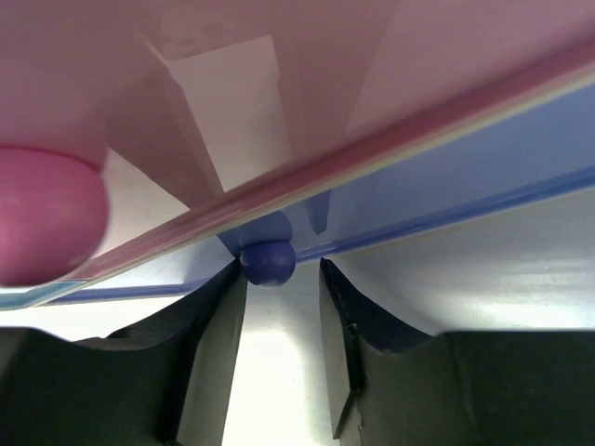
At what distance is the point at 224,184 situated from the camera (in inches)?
2.97

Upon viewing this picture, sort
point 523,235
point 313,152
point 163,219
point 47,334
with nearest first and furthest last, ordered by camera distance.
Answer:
point 47,334, point 313,152, point 163,219, point 523,235

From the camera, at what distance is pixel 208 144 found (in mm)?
61

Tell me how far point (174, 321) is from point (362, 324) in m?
0.043

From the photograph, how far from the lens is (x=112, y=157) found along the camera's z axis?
0.201 ft

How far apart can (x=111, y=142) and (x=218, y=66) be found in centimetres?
2.4

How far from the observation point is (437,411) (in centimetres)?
3.6

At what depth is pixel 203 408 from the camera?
0.082 meters

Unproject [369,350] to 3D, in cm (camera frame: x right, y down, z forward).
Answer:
(1.2, 2.0, 6.1)

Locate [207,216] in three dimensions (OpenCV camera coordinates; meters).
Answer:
(-0.022, -0.003, 0.089)

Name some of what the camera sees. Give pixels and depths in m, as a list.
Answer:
- blue knob (268, 263): 0.127 m

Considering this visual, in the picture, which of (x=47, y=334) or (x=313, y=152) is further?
(x=313, y=152)

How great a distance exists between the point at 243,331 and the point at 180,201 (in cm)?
12.2

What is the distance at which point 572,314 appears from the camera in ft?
0.332

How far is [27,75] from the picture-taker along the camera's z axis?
4.4 cm

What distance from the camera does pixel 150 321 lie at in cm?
8.4

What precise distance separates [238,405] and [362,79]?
18.1 cm

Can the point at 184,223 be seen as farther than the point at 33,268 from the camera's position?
Yes
